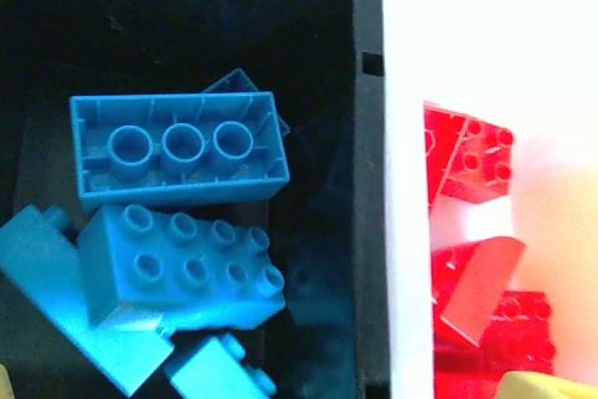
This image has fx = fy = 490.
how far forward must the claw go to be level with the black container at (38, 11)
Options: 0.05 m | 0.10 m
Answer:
0.10 m
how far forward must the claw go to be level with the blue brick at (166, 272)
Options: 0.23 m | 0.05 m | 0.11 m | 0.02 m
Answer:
0.05 m
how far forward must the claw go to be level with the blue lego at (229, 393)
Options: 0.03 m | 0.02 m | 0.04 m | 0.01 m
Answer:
0.04 m
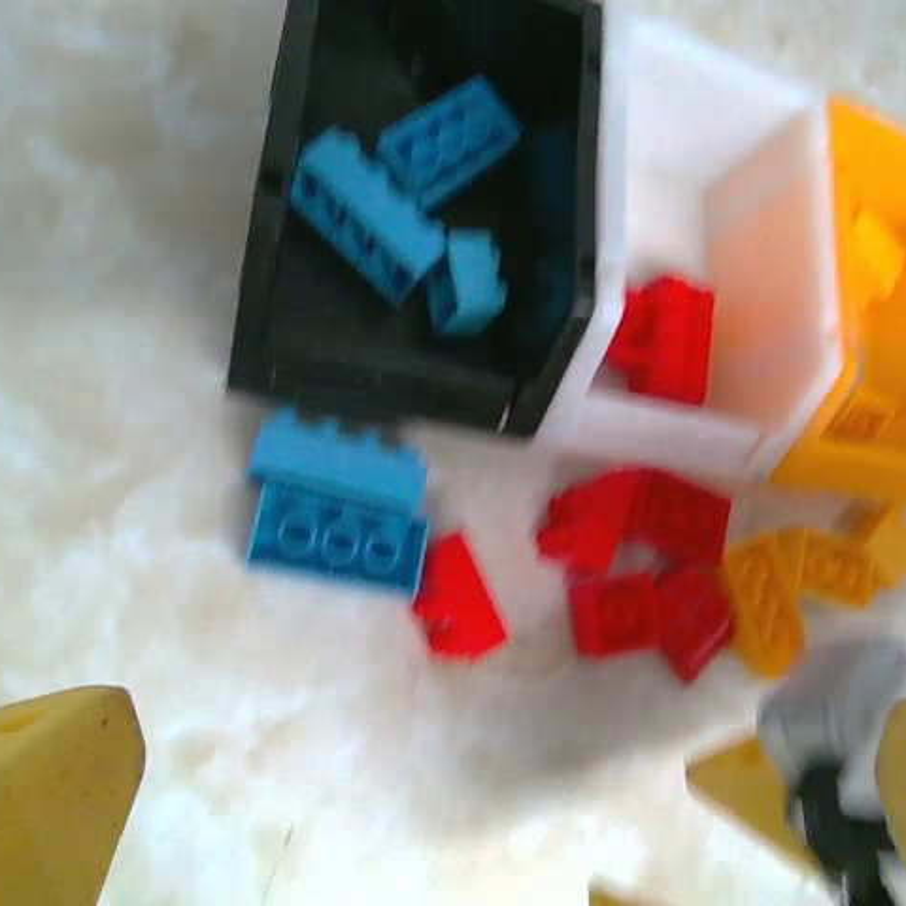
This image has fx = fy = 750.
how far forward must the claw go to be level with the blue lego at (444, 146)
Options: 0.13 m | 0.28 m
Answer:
0.28 m
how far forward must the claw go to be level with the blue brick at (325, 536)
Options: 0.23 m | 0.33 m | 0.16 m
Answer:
0.16 m
